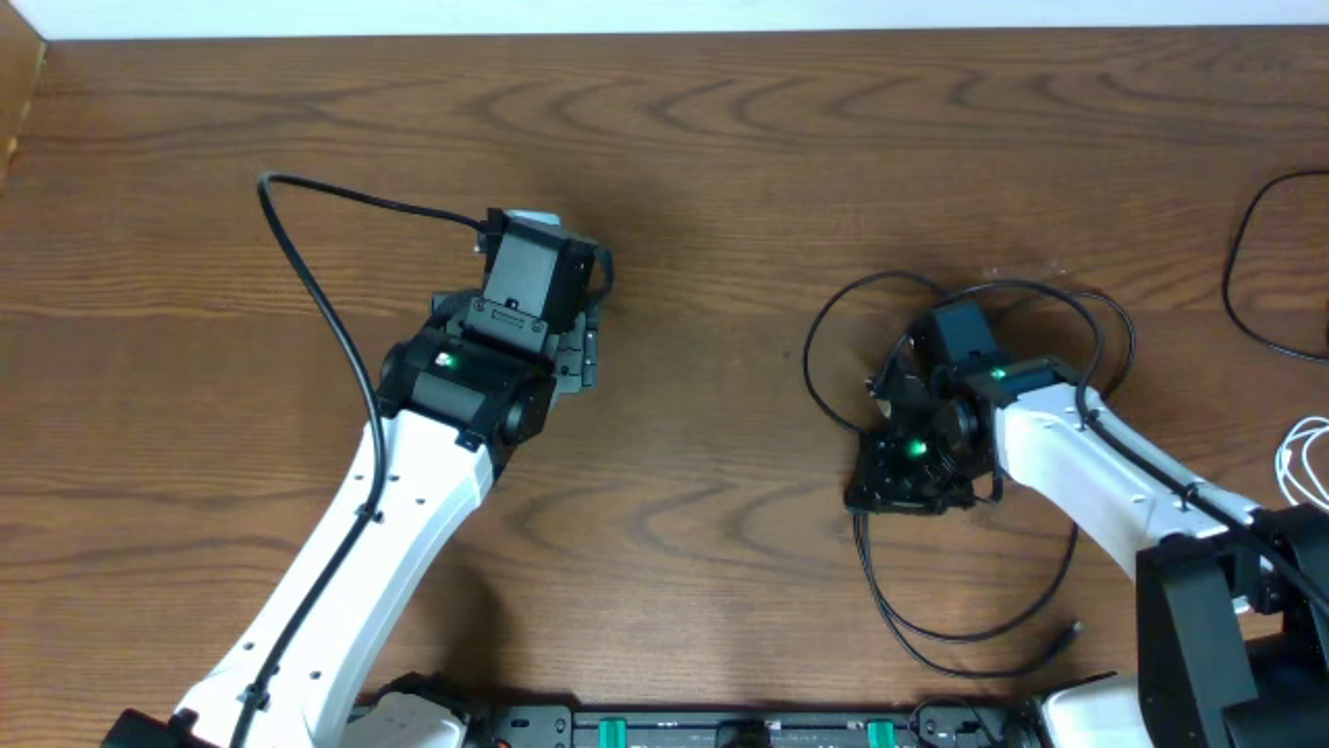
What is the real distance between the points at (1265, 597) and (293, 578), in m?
0.479
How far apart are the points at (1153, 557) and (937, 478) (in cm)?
31.1
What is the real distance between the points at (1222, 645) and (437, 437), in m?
0.388
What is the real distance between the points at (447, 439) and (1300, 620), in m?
0.439
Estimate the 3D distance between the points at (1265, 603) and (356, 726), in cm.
52.6
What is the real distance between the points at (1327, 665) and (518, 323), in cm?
44.3
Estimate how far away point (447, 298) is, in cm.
69.2
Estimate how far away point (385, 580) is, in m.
0.452
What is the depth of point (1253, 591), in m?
0.475
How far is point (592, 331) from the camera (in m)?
0.719
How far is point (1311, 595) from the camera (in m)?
0.436
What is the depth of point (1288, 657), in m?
0.452
